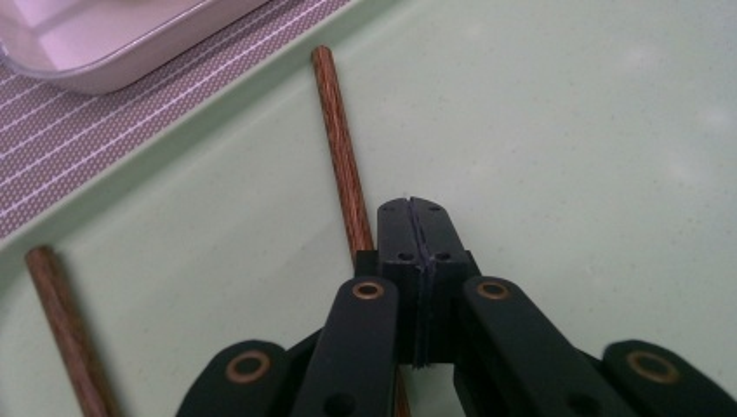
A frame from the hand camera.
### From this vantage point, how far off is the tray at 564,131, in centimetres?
12.8 centimetres

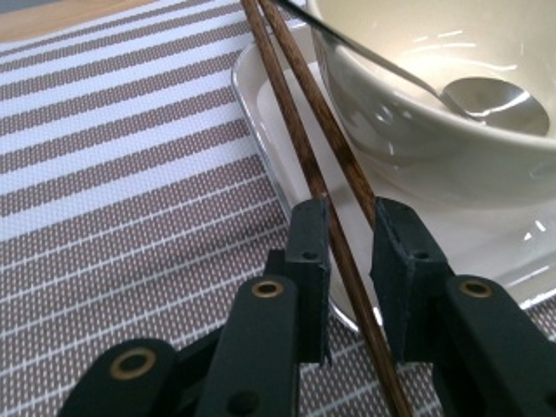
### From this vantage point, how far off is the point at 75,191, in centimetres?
16.3 centimetres

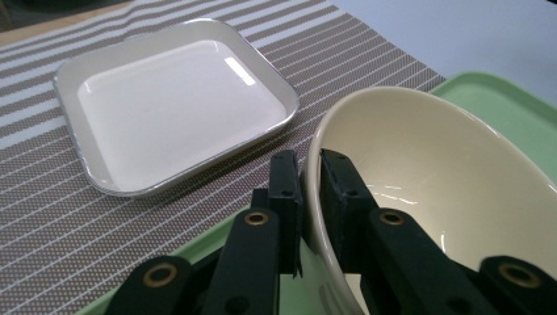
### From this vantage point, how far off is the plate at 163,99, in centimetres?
22.9 centimetres

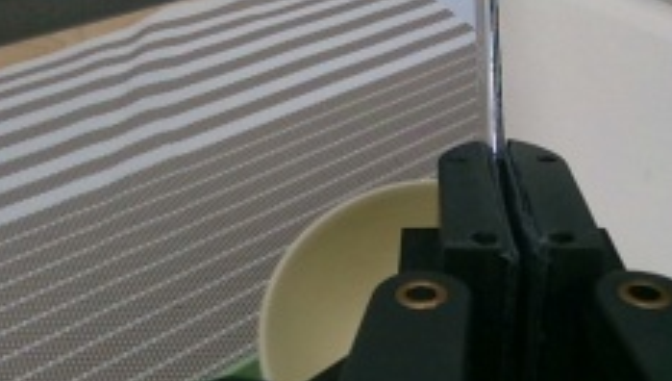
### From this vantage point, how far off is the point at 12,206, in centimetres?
33.8 centimetres

